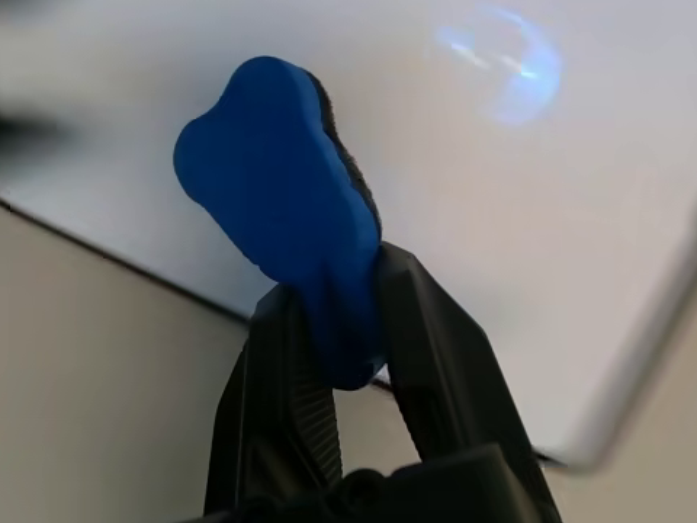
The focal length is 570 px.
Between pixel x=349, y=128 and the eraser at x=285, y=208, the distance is 9.3 cm.
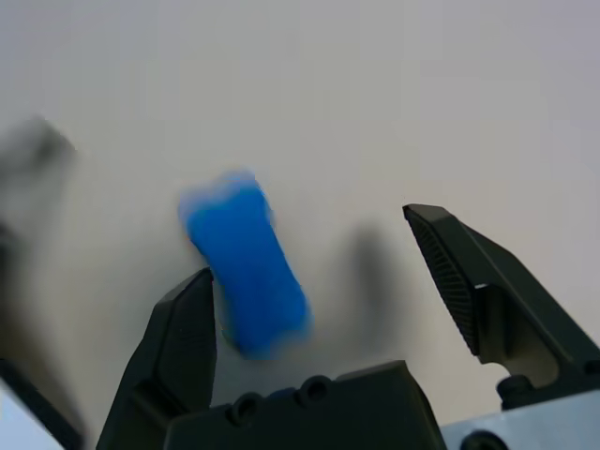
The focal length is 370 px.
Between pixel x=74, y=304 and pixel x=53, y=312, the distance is 0.9 cm.
